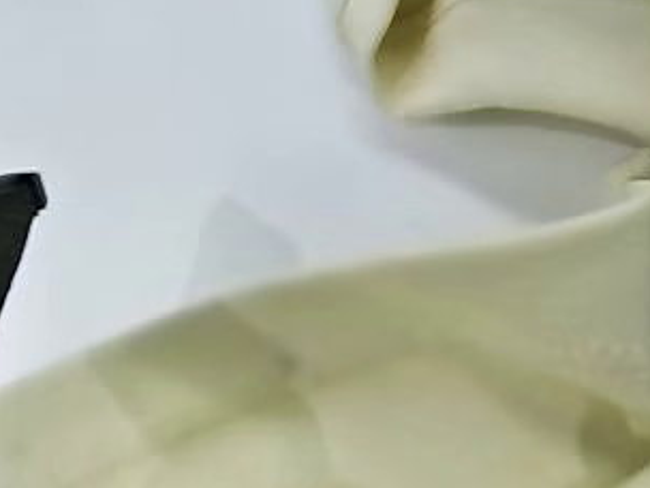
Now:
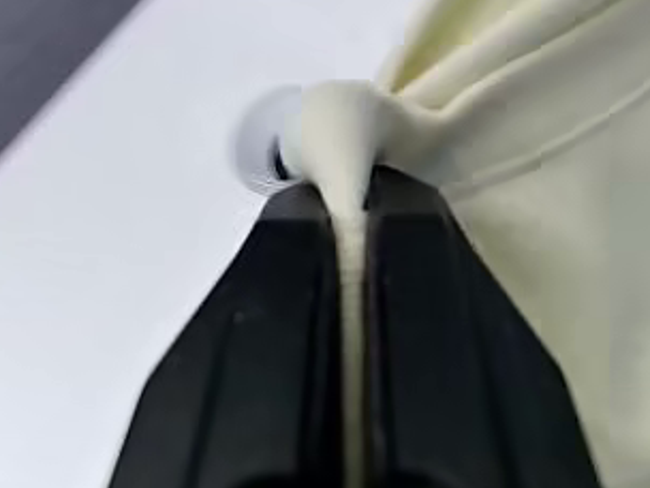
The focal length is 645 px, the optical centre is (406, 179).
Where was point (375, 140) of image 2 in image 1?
moved
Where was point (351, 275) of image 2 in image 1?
moved
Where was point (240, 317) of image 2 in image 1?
on the gripper
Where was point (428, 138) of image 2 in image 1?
moved
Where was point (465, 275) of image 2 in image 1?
on the gripper
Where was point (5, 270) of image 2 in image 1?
out of view
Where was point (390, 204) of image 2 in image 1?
on the gripper
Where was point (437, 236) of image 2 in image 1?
on the gripper
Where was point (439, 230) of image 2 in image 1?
on the gripper
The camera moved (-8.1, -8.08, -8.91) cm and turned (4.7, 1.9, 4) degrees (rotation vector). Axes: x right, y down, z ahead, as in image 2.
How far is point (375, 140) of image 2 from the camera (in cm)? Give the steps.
Same point in image 1: it moved, so can't triangulate
Estimated depth ≈ 8.9 cm
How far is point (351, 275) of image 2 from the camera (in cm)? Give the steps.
Same point in image 1: it moved, so can't triangulate
Estimated depth ≈ 7.4 cm
